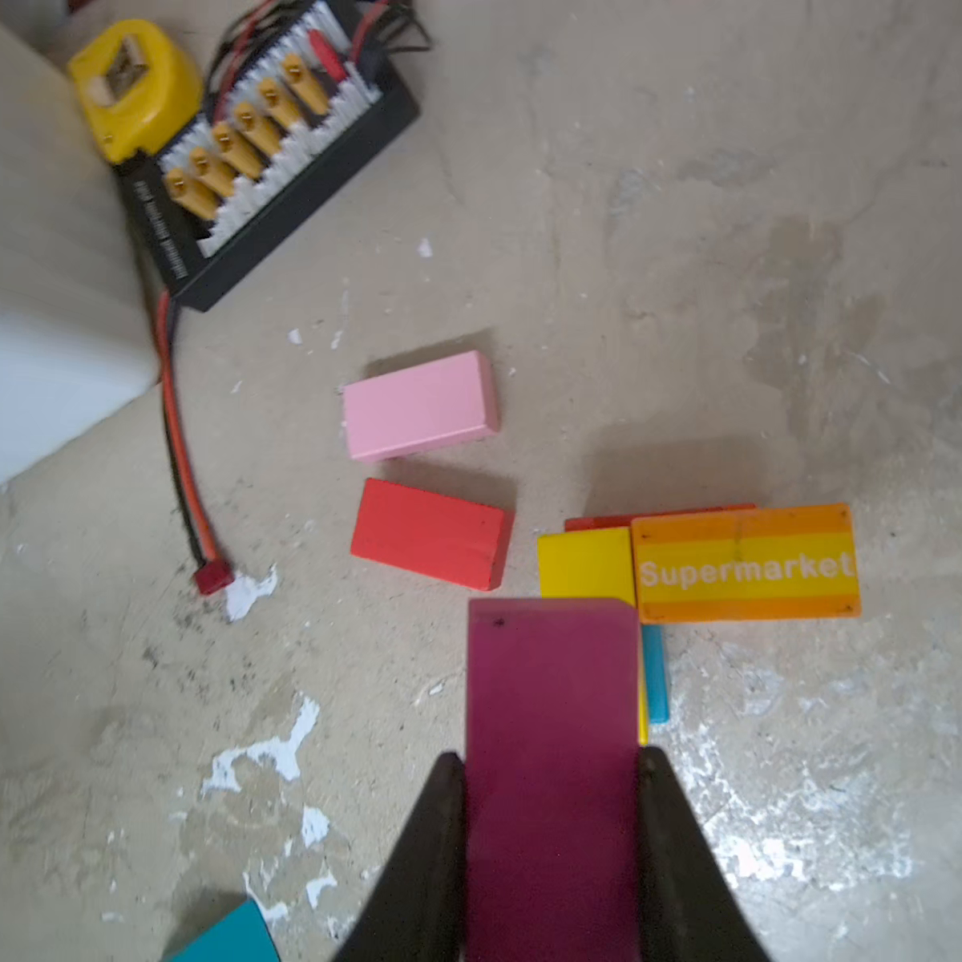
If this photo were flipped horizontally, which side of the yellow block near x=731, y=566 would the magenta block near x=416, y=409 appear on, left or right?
Right.
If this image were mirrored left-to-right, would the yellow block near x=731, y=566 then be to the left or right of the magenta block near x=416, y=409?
Left.
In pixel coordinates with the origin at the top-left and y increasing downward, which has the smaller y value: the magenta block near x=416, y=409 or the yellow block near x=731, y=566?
The magenta block.
